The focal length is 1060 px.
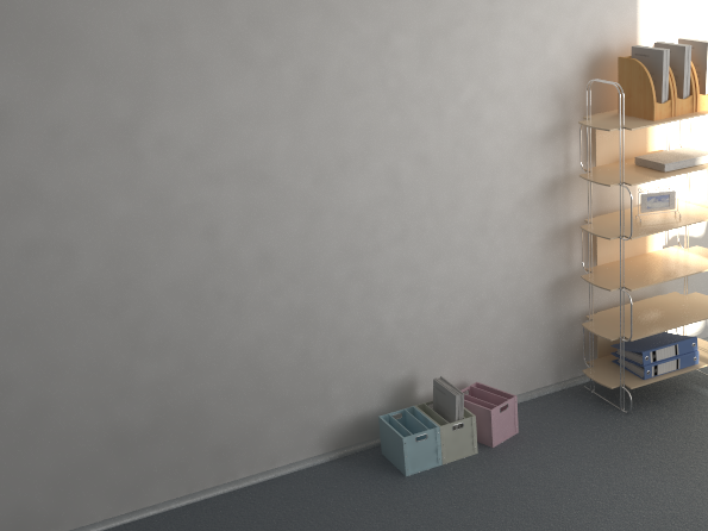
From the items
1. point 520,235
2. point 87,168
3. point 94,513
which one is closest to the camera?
point 87,168

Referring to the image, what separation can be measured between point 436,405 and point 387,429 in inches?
10.9

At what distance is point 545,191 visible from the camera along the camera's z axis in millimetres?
4993

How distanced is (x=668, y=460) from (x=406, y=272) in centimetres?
141

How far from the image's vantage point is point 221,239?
4.38 metres

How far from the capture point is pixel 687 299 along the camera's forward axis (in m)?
5.30

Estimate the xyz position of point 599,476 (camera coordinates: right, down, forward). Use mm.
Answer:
(1053, 908, 4542)

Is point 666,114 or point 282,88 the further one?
point 666,114

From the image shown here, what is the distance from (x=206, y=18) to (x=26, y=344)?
1464mm

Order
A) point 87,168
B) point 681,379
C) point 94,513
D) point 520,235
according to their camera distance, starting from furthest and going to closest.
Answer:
point 681,379
point 520,235
point 94,513
point 87,168

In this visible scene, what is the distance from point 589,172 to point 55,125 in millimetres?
2422

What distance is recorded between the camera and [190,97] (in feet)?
13.7

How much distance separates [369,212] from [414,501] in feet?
4.14

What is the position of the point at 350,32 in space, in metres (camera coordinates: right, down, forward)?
(-0.02, -0.96, 4.37)

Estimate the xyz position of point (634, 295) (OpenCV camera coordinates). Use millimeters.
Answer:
(1430, 155, 5402)

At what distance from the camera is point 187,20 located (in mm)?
4073

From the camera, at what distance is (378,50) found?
175 inches

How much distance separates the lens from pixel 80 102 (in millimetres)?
3990

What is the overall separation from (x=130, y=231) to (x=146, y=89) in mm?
565

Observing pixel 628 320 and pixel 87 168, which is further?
pixel 628 320

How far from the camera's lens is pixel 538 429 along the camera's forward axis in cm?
498

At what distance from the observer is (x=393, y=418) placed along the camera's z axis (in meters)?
4.80

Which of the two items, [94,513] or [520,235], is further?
[520,235]
